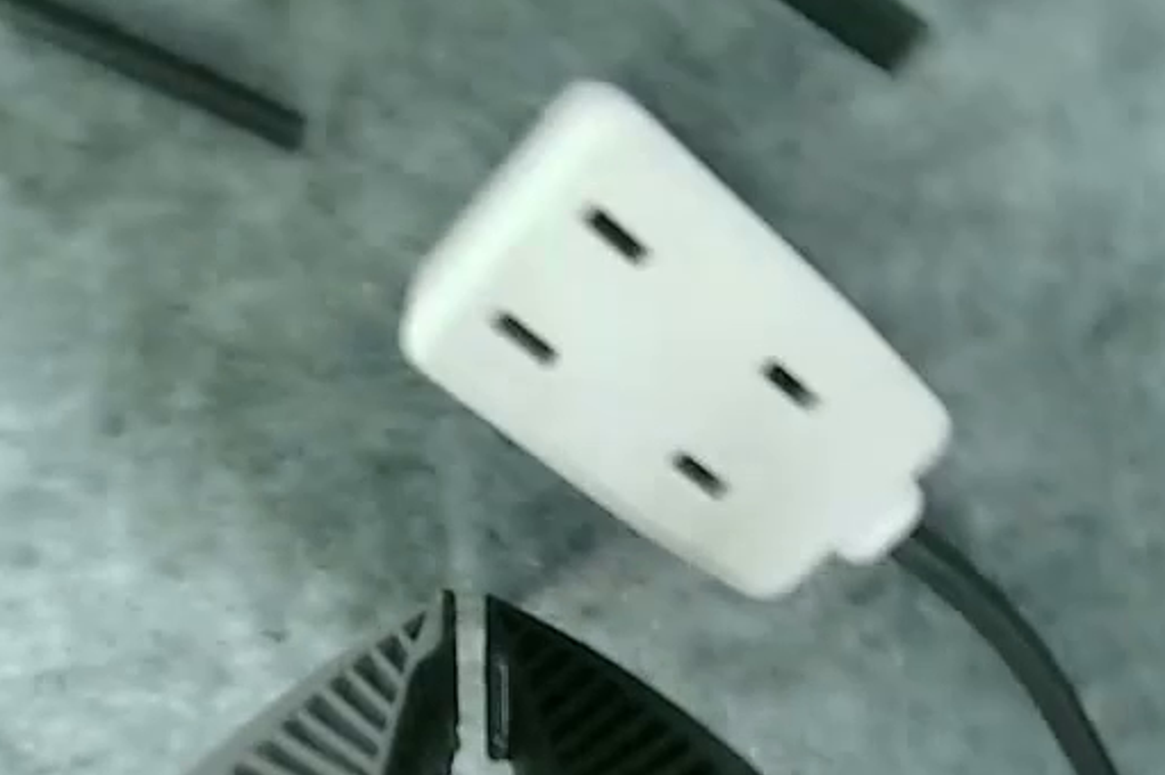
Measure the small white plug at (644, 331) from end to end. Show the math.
True span ~ 5.5 cm
Edges: (480, 196), (896, 540)
Span in pixels = sqrt((896 - 480)**2 + (540 - 196)**2) = 540 px
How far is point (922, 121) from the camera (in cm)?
10.5
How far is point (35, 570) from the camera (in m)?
0.122
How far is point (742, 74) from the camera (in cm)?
10.3
